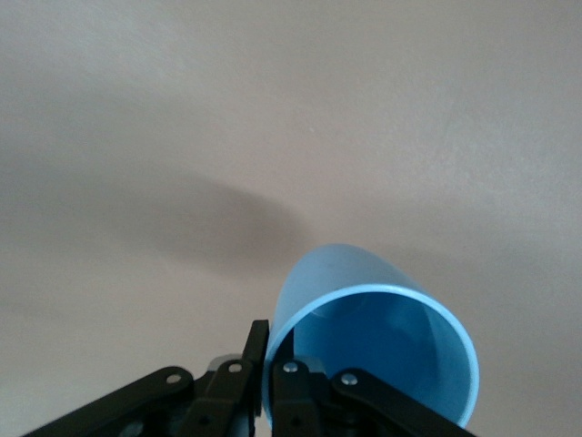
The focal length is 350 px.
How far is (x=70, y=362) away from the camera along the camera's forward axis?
34.1cm

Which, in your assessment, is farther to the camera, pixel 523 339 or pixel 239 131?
pixel 523 339

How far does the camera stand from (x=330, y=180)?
295 millimetres

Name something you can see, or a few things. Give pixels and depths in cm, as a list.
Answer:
- cup (382, 338): 18.9 cm

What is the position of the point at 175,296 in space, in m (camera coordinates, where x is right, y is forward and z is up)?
(-0.108, 0.323, -0.068)

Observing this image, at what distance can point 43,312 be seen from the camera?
328 millimetres

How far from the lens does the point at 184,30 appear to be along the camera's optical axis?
267 millimetres

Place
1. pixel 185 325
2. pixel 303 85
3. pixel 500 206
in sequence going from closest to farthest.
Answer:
pixel 303 85
pixel 500 206
pixel 185 325

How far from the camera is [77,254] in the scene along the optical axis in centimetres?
31.3

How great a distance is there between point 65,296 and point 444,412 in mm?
330

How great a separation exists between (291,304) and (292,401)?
3.8 cm

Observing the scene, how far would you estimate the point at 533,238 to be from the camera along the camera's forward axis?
1.002 ft

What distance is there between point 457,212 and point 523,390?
0.198 metres

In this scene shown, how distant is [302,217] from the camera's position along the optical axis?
0.994ft

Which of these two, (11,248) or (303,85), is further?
(11,248)

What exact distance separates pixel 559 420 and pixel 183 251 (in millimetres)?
404

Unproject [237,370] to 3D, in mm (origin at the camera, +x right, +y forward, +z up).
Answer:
(-19, 118, -50)

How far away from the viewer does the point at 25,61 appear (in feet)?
0.896
